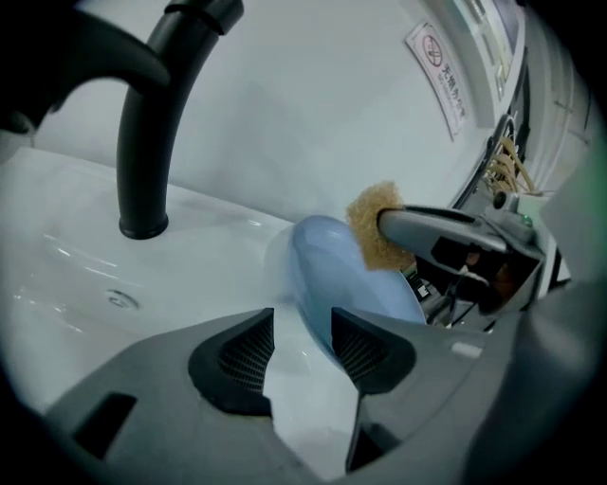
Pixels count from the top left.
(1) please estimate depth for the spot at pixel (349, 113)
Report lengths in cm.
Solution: 15.6 centimetres.
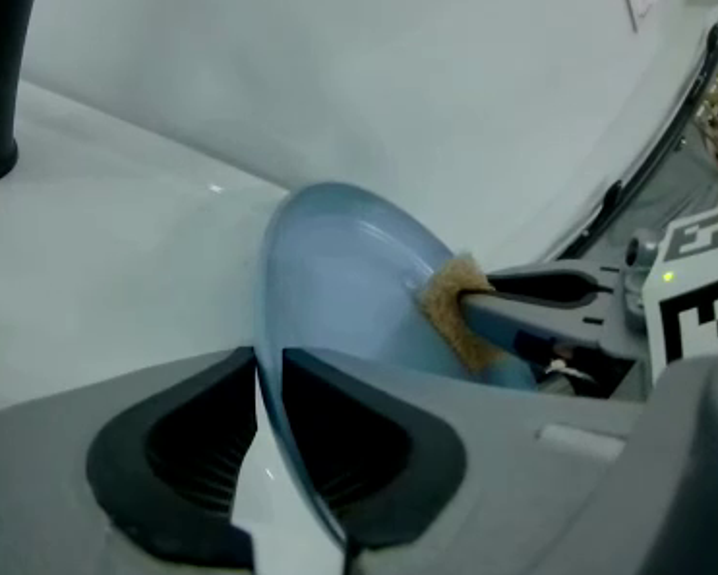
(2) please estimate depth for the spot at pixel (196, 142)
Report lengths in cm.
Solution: 16.2 centimetres.
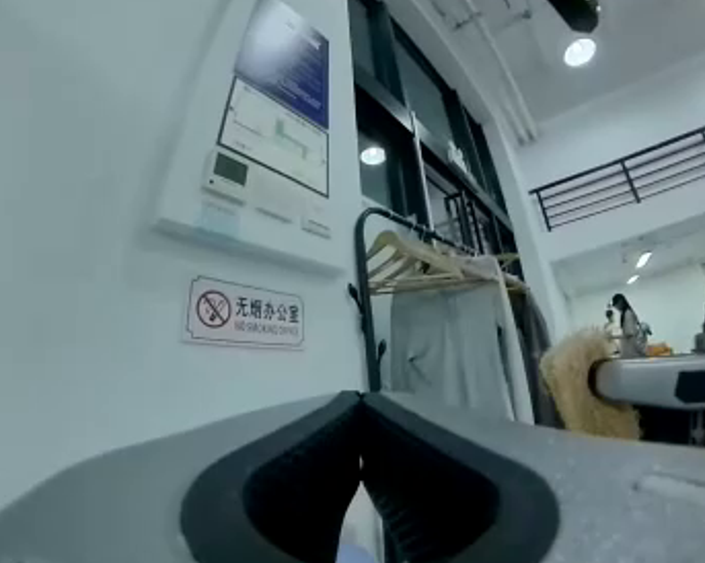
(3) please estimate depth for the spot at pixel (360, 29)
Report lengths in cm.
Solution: 229.5 centimetres.
